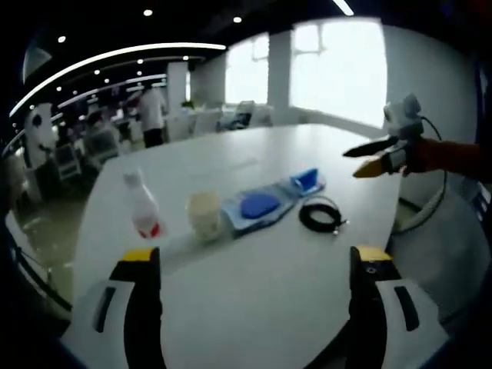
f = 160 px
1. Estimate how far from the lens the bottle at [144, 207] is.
20.5 cm.
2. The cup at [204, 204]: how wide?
5.7 cm.
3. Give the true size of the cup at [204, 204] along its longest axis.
9.6 cm.
